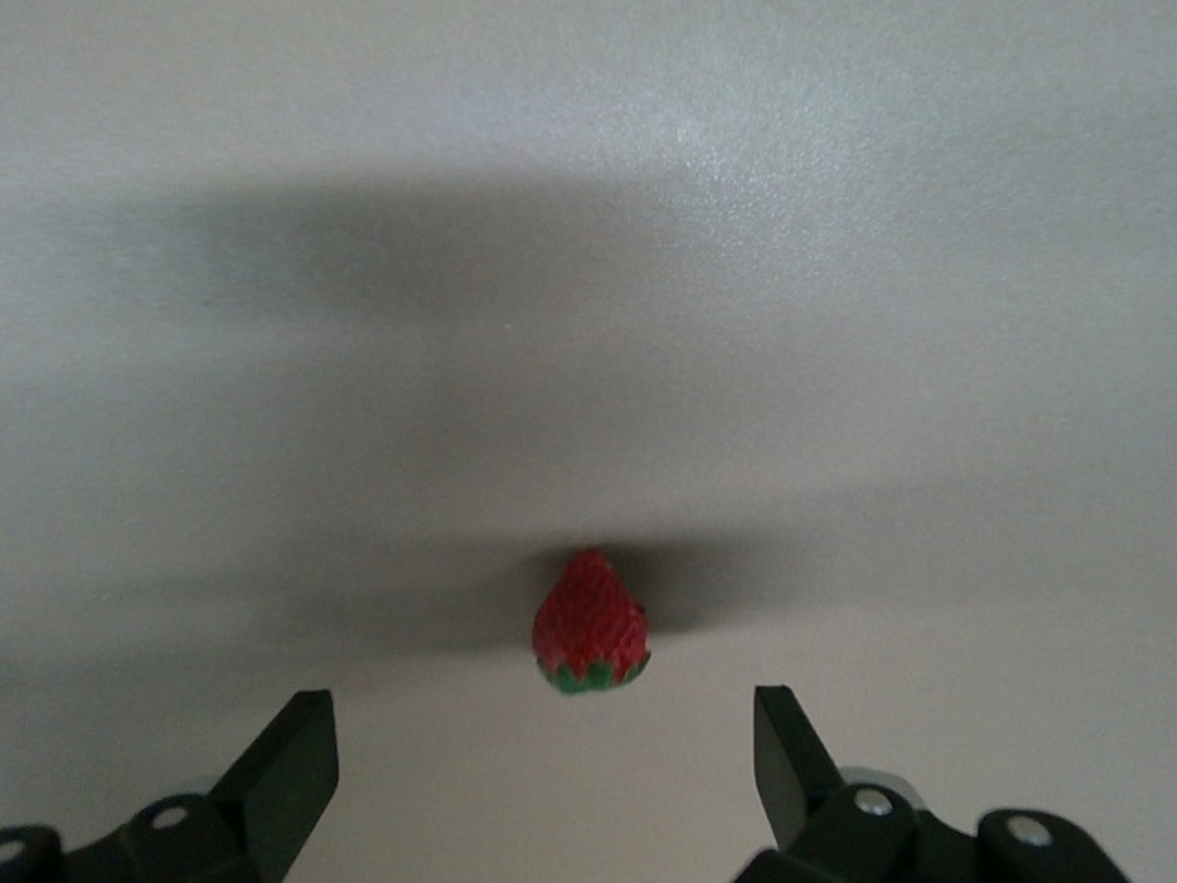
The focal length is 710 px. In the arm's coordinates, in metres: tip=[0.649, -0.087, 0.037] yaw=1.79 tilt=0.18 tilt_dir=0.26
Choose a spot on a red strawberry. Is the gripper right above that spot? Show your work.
Red strawberry: pixel (591, 630)
Going straight down, the gripper lands at: (549, 659)
Error right in the image ≈ 0.011 m
Error up in the image ≈ 0.008 m
Image right, in the arm's axes = (cos(yaw), sin(yaw)) = (cos(1.79), sin(1.79)) = (-0.217, 0.976)
Image up, in the arm's axes = (-sin(yaw), cos(yaw)) = (-0.976, -0.217)
Move = error right × image right + error up × image up = 0.011 × (-0.217, 0.976) + 0.008 × (-0.976, -0.217) = (-0.010, 0.009) m
New position = tip + move = (0.649, -0.087) + (-0.010, 0.009) = (0.639, -0.078) m
Length of the move = √((-0.010)² + 0.009²) = 0.013 m
Lined up (within 0.02 m)? 0.013 < 0.02, so yes
